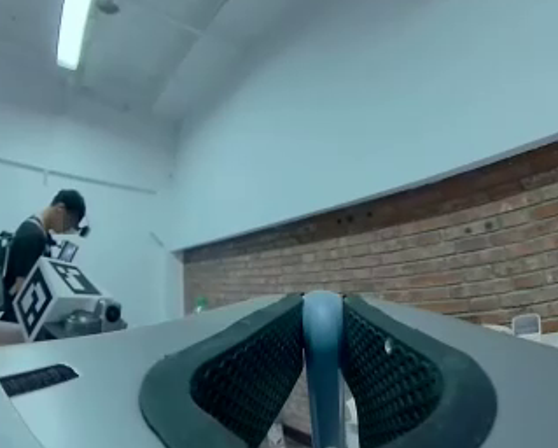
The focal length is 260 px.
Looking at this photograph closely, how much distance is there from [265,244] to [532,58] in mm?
1795

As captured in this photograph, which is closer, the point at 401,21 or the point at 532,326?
the point at 532,326

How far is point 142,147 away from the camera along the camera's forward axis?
306.6 cm

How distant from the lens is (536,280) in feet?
2.226

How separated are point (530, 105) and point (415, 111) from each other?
1.475 feet

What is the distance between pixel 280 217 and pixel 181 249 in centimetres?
170.1

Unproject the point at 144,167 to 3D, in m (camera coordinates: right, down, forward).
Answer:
(-1.662, -0.639, 3.061)

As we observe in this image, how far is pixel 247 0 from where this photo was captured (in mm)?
1620

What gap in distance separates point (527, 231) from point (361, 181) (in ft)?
2.312

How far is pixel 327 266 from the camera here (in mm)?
1432

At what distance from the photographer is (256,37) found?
199.3cm

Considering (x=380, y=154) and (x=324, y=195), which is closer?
(x=380, y=154)

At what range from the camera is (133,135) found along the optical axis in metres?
3.006

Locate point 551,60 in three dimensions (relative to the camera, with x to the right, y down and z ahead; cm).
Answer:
(92.0, -51.0, 49.4)

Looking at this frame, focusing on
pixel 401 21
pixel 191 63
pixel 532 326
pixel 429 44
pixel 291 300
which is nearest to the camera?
pixel 291 300

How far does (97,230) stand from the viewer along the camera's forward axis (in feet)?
8.785

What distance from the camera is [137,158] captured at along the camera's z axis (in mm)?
3012

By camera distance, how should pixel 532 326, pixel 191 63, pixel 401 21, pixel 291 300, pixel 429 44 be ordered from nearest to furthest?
pixel 291 300 → pixel 532 326 → pixel 429 44 → pixel 401 21 → pixel 191 63

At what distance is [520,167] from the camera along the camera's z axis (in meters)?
0.714

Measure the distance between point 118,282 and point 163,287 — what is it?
0.503m

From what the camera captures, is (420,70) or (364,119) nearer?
(420,70)

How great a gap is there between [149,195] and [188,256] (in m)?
0.872

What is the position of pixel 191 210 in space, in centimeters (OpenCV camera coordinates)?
(-88.4, -11.5, 265.7)
